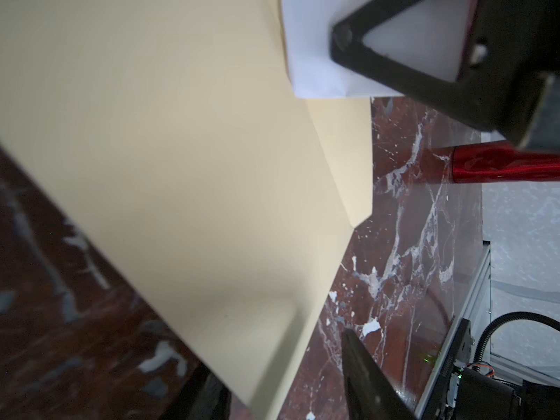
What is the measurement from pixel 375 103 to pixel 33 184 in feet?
0.602

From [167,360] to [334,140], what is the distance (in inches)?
4.98

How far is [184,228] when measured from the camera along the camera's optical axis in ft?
0.290

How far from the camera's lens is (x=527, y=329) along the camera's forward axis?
49.1 cm

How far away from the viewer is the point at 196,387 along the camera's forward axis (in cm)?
6.8

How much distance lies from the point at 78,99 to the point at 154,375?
0.086 m

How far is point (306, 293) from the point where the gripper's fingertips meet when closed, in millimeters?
39

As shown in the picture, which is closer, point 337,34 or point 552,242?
point 337,34

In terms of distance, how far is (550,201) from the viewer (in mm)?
399

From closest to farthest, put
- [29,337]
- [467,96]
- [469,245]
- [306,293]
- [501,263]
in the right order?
[29,337] → [467,96] → [306,293] → [469,245] → [501,263]

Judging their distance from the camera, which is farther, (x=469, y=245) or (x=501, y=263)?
(x=501, y=263)

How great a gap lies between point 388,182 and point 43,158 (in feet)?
0.644

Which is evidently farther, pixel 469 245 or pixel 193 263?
pixel 469 245

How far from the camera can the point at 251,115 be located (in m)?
0.099

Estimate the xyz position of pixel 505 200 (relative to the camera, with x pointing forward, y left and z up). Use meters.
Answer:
(0.440, -0.438, 0.018)

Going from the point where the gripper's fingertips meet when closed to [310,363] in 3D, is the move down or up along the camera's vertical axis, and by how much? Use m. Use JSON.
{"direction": "down", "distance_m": 0.035}

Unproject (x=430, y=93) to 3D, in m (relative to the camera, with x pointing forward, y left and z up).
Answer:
(0.097, -0.064, 0.046)

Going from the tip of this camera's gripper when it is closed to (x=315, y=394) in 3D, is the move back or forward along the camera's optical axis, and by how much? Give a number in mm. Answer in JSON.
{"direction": "forward", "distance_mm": 48}

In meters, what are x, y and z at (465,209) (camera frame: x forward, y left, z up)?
(0.353, -0.287, 0.000)

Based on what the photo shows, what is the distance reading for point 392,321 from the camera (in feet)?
0.677

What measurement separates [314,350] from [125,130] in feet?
0.454

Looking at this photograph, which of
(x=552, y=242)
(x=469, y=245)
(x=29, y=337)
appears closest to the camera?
(x=29, y=337)

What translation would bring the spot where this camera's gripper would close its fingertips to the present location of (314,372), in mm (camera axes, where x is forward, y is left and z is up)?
(46, -17, -42)

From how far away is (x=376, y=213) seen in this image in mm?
180

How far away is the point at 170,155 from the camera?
8.2cm

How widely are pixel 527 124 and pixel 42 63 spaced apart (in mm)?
134

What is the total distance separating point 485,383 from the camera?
0.279m
